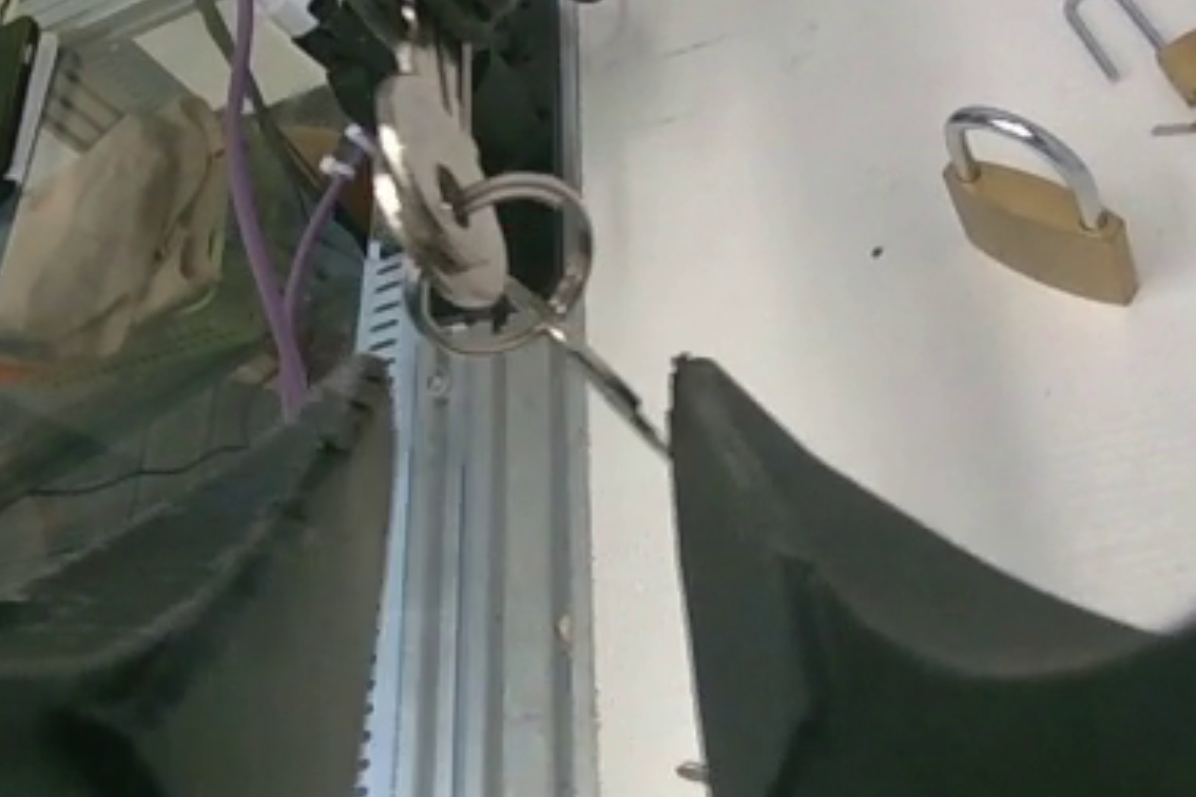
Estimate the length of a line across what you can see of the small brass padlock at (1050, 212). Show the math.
True size: about 7.0 cm
Edge pixels: (950, 155), (1131, 258)
Size in the image = sqrt((1131 - 950)^2 + (258 - 155)^2) = 208 px
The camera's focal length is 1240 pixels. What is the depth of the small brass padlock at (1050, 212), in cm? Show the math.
Depth = focal length * true size / size in the image = 1240 * 7.0 / 208 = 41.7 cm
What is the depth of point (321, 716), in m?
0.094
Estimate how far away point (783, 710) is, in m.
0.078
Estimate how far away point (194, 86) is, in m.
1.037
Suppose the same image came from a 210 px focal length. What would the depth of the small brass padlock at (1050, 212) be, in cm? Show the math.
Depth = focal length * true size / size in the image = 210 * 7.0 / 208 = 7.1 cm
